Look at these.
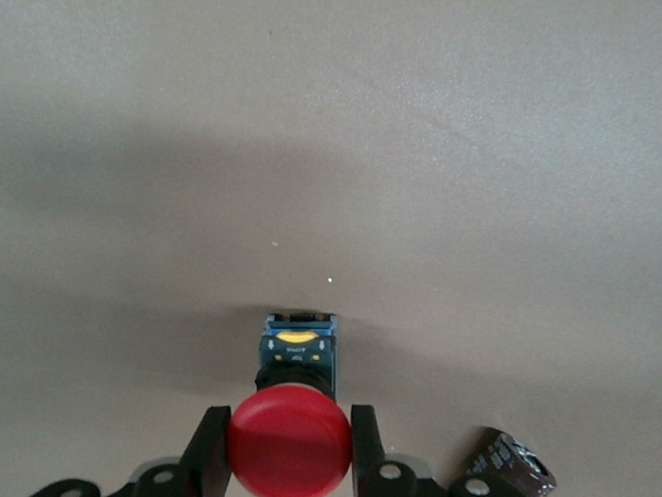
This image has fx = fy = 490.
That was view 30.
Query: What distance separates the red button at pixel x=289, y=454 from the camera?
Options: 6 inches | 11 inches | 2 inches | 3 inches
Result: 6 inches
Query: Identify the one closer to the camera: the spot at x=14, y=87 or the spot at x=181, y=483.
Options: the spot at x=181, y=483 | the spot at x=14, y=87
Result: the spot at x=181, y=483
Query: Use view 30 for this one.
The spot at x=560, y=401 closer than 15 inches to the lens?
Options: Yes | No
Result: Yes
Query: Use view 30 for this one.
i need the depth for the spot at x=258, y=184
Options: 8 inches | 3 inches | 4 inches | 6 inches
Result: 8 inches
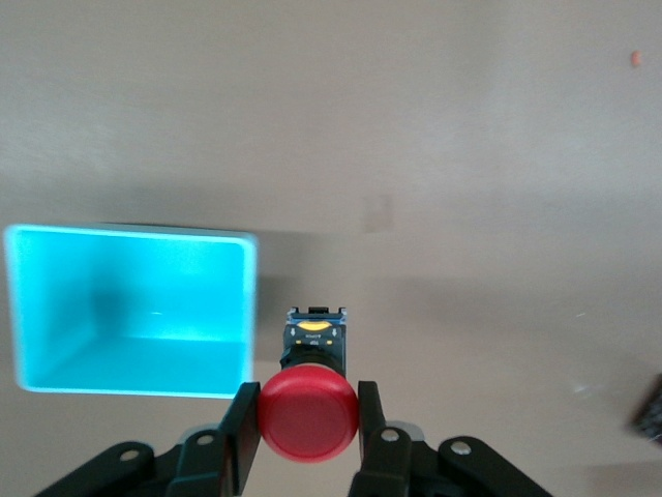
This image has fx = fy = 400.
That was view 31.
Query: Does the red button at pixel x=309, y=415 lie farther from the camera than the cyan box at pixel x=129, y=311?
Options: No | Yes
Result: No
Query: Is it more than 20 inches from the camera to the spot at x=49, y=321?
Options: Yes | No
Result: No
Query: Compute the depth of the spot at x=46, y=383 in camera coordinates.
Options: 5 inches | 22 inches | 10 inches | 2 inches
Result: 10 inches
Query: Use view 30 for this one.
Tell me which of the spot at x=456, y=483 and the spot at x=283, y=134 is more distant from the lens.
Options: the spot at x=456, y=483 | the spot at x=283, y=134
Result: the spot at x=283, y=134
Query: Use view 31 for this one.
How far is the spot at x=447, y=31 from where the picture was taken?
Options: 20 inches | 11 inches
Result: 11 inches
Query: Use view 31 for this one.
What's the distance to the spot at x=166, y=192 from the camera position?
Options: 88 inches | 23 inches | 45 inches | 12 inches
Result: 12 inches
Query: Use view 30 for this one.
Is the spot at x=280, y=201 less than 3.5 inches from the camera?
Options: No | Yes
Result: No
